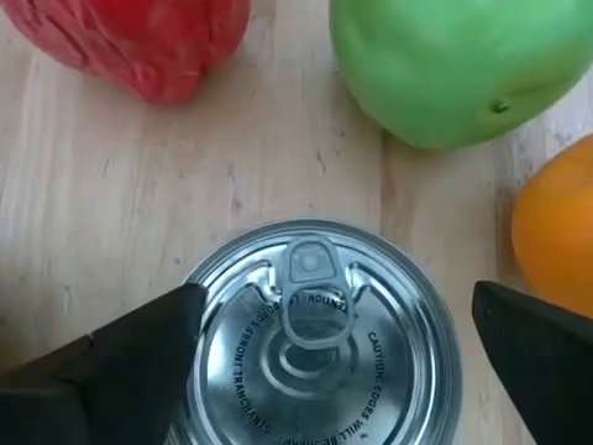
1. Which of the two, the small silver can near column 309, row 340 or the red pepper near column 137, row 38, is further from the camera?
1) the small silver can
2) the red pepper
1) the small silver can
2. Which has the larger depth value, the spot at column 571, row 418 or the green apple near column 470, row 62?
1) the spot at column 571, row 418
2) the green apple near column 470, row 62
2) the green apple near column 470, row 62
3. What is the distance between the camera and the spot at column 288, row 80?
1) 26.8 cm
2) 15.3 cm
2) 15.3 cm
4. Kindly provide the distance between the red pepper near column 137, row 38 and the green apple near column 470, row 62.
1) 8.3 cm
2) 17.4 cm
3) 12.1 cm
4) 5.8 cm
1) 8.3 cm
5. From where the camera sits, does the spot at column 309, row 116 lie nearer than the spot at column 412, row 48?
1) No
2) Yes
1) No
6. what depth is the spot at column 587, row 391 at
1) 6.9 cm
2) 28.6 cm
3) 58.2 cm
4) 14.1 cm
1) 6.9 cm
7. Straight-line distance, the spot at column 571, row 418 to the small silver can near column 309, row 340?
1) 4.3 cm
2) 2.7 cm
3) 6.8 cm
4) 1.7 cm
3) 6.8 cm
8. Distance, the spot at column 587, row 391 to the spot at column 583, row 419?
0.6 cm
